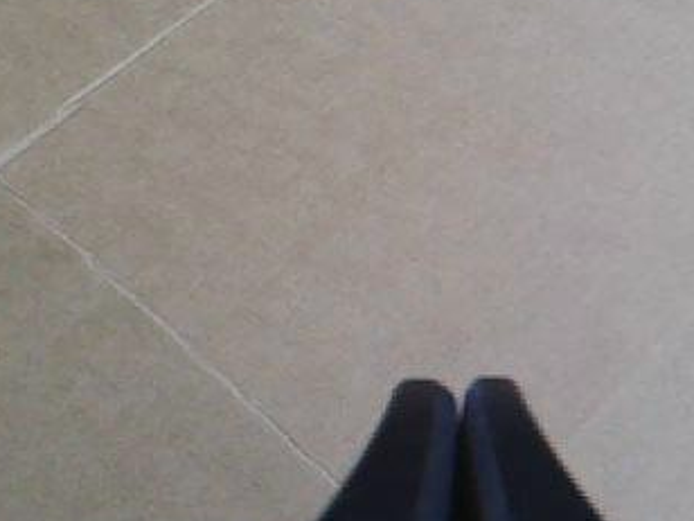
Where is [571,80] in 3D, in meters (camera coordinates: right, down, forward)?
(0.065, -0.053, 0.319)

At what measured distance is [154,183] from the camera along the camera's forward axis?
32.1cm

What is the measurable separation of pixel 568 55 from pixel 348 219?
84 millimetres

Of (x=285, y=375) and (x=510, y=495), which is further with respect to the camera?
(x=285, y=375)

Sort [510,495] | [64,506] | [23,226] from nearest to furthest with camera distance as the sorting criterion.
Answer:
[510,495] < [64,506] < [23,226]

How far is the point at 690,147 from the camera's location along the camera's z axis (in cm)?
30.0

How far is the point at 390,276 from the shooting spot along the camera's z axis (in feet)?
0.962

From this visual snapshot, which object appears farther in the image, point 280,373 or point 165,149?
point 165,149

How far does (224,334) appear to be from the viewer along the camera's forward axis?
0.958 ft

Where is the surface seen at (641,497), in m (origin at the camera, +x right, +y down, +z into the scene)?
(0.067, 0.053, 0.254)

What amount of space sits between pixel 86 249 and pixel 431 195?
95 mm

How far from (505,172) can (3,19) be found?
17.4cm

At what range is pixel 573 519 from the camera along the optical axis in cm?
9.0

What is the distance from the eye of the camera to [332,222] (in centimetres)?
30.5

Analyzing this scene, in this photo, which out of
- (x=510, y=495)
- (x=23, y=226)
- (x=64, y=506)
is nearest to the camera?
(x=510, y=495)

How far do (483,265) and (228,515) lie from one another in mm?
88

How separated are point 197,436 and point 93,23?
0.149 metres

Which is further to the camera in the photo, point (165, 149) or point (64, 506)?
point (165, 149)

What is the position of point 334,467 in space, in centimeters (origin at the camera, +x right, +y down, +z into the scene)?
(-0.3, 4.9, 26.9)

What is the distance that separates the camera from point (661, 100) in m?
0.310

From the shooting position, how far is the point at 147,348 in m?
0.293

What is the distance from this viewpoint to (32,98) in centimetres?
34.5

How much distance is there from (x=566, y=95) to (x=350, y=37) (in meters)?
0.071
